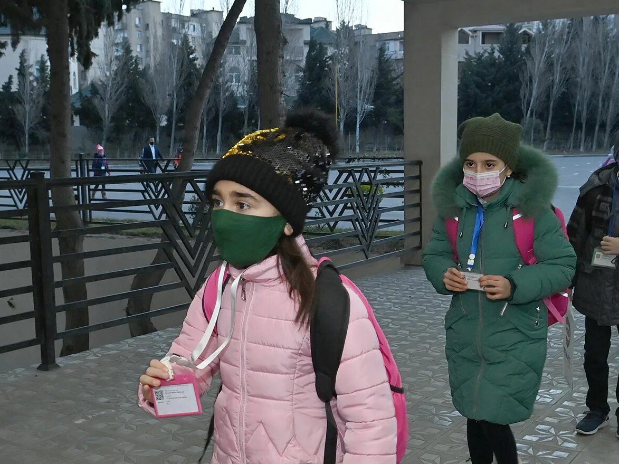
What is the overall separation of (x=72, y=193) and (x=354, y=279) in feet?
18.3

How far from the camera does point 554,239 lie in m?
2.79

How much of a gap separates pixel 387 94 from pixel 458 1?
18.5m

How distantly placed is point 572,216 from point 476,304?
151 cm

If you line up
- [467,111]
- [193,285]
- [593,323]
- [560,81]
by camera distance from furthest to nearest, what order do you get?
[560,81] → [467,111] → [193,285] → [593,323]

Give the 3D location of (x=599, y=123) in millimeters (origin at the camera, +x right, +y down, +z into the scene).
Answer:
(4666, -1754, 13007)

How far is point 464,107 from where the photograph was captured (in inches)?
467

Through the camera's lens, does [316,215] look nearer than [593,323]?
No

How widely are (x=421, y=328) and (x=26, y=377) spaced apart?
291 centimetres

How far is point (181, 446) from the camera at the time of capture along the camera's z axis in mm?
4060

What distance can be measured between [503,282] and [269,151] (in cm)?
121

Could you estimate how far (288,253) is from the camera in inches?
67.5

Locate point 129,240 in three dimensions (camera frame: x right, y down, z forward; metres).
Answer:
(-3.04, 0.17, 14.20)

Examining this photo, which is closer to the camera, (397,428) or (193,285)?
(397,428)

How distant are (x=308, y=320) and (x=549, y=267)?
1.40 meters

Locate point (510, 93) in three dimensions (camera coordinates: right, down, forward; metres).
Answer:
(3.47, -2.39, 14.12)

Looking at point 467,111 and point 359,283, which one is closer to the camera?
point 359,283

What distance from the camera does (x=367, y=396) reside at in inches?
62.4

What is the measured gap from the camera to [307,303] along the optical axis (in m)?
1.63

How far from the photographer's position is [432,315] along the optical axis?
6889mm

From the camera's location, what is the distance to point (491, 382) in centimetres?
276

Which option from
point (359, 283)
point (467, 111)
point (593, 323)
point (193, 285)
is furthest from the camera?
point (467, 111)

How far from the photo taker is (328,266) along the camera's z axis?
1.69m
